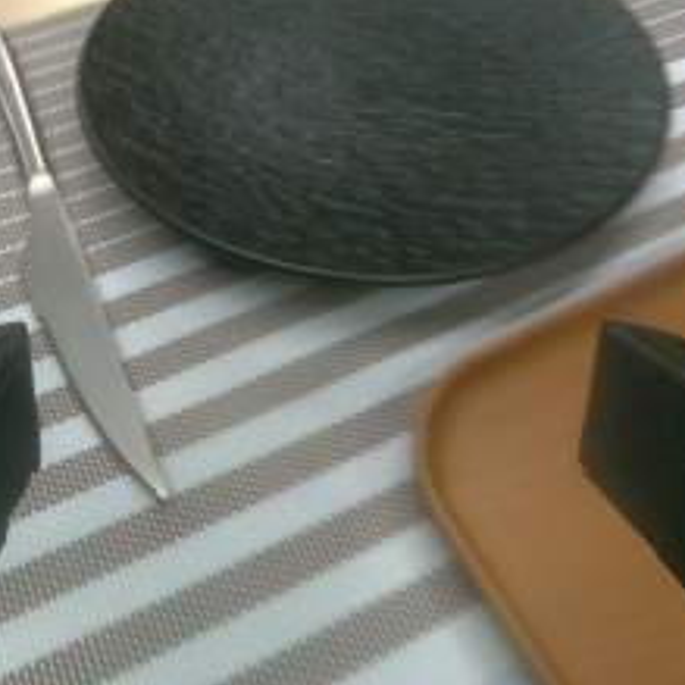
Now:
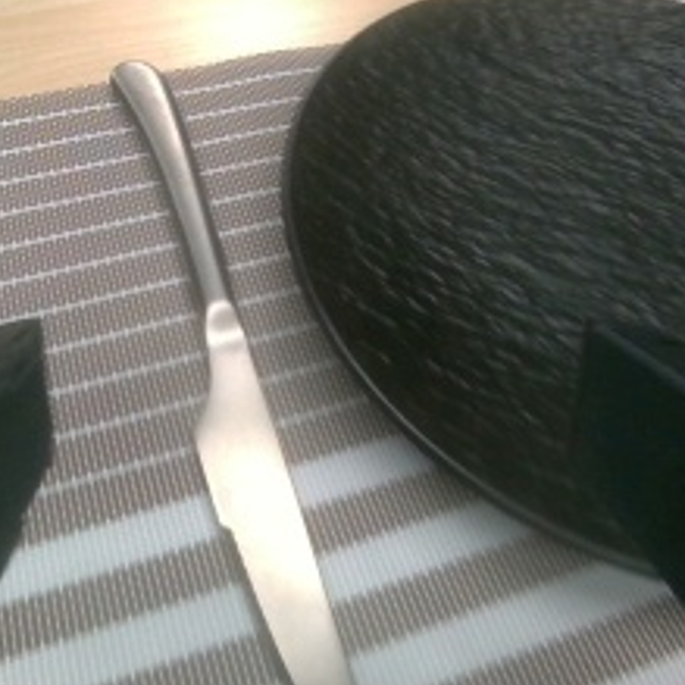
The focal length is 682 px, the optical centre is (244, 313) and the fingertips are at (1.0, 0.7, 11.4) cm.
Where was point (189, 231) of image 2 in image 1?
[17, 130]
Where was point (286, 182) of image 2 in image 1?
[78, 75]
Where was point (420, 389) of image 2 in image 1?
[178, 194]
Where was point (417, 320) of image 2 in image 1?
[185, 156]
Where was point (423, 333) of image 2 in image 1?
[190, 164]
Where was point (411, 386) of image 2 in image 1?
[171, 193]
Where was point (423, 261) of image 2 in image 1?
[195, 119]
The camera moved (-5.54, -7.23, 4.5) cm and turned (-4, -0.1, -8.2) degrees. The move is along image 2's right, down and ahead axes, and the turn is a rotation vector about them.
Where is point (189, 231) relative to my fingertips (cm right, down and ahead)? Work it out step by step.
Match in image 1: (17, 130)
Lens distortion: small
Corrected for the turn = (17, 130) rotated by (4, 0.1, 8.2) degrees = (46, 47)
Shift in y = 47 - 231 = -184 px
Pixels from centre = 47 - 313 = -266 px
Depth = (focal length * move down - pixels from centre * move ahead) / shift = (682 * (-7.23) - (-266) * 4.5) / (-184) = (-4930.86 - (-1197)) / (-184) = -3733.86 / (-184) = 20.3 cm
Right of the camera = (x - centre x) * depth / focal length = (189 - 244) * 20.3 / 682 = -1.6 cm
Down from the camera = (y - centre y) * depth / focal length = (231 - 313) * 20.3 / 682 = -2.4 cm
Offset = (right, down, depth) - fingertips = (-1.6, -2.4, 20.3) - (1.0, 0.7, 11.4) = (-2.6, -3.1, 8.9) cm
Between the fingers? no
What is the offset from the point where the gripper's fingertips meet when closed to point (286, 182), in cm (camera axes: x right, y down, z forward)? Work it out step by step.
Match in image 1: (78, 75)
Lens distortion: small
Corrected for the turn = (78, 75) rotated by (4, 0.1, 8.2) degrees = (115, -2)
Shift in y = -2 - 182 = -184 px
Pixels from centre = -2 - 313 = -315 px
Depth = (focal length * move down - pixels from centre * move ahead) / shift = (682 * (-7.23) - (-315) * 4.5) / (-184) = (-4930.86 - (-1417.5)) / (-184) = -3513.36 / (-184) = 19.1 cm
Right of the camera = (x - centre x) * depth / focal length = (286 - 244) * 19.1 / 682 = 1.2 cm
Down from the camera = (y - centre y) * depth / focal length = (182 - 313) * 19.1 / 682 = -3.7 cm
Offset = (right, down, depth) - fingertips = (1.2, -3.7, 19.1) - (1.0, 0.7, 11.4) = (0.2, -4.4, 7.7) cm
Between the fingers? no
